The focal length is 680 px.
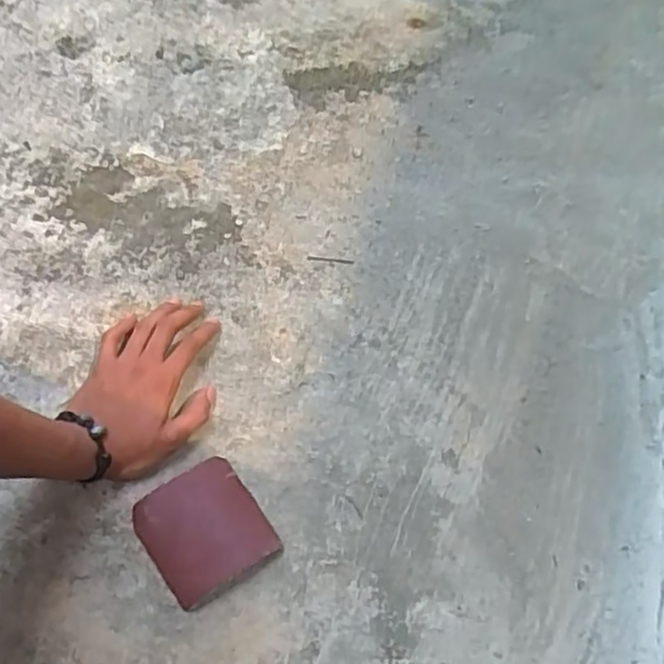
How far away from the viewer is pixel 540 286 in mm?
727

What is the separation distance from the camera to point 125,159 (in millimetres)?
754

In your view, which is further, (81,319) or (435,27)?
(435,27)

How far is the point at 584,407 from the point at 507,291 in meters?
0.142

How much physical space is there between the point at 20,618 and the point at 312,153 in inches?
21.98

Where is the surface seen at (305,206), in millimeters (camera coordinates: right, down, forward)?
(-30, -136, 744)

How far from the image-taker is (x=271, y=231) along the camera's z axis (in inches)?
28.45

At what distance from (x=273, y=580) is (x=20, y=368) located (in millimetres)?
306

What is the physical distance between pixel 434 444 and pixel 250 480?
6.79 inches

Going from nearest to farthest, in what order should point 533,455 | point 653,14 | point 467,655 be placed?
point 467,655
point 533,455
point 653,14

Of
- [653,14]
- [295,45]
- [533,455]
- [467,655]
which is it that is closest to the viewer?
[467,655]

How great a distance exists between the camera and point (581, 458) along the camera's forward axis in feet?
2.100

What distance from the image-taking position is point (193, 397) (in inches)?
24.40

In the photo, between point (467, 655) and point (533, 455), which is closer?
point (467, 655)

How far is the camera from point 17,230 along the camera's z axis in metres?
0.695

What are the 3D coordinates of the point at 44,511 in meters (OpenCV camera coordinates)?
(-0.247, 0.154, 0.558)

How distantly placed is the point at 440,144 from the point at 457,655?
0.558m

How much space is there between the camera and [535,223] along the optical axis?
766 millimetres

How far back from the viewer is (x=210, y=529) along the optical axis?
54.0cm

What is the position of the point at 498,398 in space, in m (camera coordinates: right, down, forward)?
(0.158, 0.065, 0.662)

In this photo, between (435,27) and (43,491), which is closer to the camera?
(43,491)

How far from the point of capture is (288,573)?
55.7 cm

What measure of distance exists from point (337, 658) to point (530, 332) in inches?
14.45
